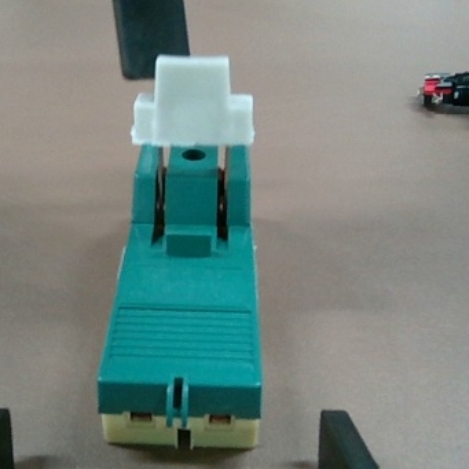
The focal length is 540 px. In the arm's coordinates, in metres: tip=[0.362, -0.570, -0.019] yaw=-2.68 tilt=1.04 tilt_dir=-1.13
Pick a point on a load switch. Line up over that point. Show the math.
Load switch: pixel (178, 317)
Going straight down, the gripper lands at: (166, 442)
Error right in the picture ~ 0.004 m
Error up in the picture ~ 0.016 m
Picture right, in the arm's axes = (cos(yaw), sin(yaw)) = (cos(-2.68), sin(-2.68)) = (-0.895, -0.445)
Picture up, in the arm's axes = (-sin(yaw), cos(yaw)) = (0.445, -0.895)
Move = error right * picture right + error up * picture up = 0.004 * (-0.895, -0.445) + 0.016 * (0.445, -0.895) = (0.004, -0.016) m
New position = tip + move = (0.362, -0.570) + (0.004, -0.016) = (0.366, -0.586) m
Distance to move = sqrt(0.004**2 + (-0.016)**2) = 0.016 m
Lined up before moving (within 0.02 m)? 0.016 < 0.02, so yes
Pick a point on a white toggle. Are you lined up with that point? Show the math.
White toggle: pixel (191, 105)
Going straight down, the gripper lands at: (166, 442)
Error right in the picture ~ 0.008 m
Error up in the picture ~ 0.074 m
Picture right, in the arm's axes = (cos(yaw), sin(yaw)) = (cos(-2.68), sin(-2.68)) = (-0.895, -0.445)
Picture up, in the arm's axes = (-sin(yaw), cos(yaw)) = (0.445, -0.895)
Move = error right * picture right + error up * picture up = 0.008 * (-0.895, -0.445) + 0.074 * (0.445, -0.895) = (0.026, -0.070) m
New position = tip + move = (0.362, -0.570) + (0.026, -0.070) = (0.388, -0.640) m
Distance to move = sqrt(0.026**2 + (-0.070)**2) = 0.075 m
Lined up (within 0.02 m)? 0.075 >= 0.02, so no
